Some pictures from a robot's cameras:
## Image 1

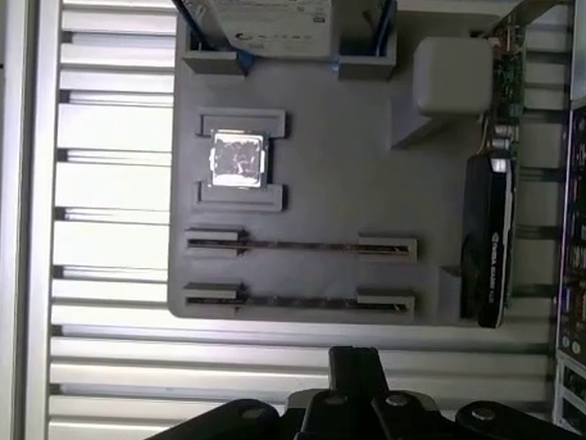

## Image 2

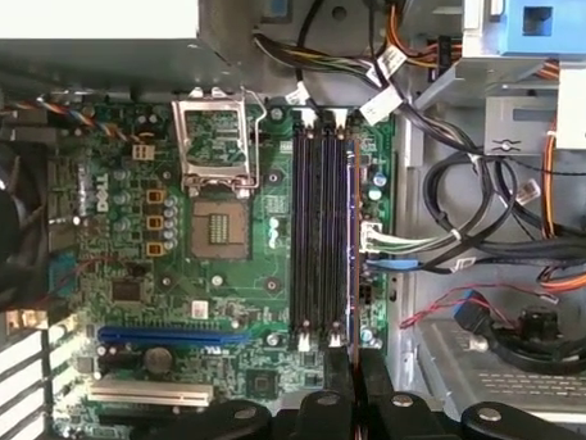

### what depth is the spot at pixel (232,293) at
36.2 centimeters

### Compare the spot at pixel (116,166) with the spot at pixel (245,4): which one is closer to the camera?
the spot at pixel (245,4)

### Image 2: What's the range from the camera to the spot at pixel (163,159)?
35.6 centimeters

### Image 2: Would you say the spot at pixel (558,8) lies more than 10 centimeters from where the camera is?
yes

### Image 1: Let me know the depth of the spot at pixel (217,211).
32.9 centimeters

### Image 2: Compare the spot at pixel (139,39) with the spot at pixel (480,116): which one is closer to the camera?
the spot at pixel (139,39)

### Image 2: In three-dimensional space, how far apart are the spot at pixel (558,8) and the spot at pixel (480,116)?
16.0 centimeters

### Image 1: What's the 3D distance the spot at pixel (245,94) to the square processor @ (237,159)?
4.5 centimeters

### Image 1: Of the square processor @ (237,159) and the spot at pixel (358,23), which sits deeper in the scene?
the square processor @ (237,159)

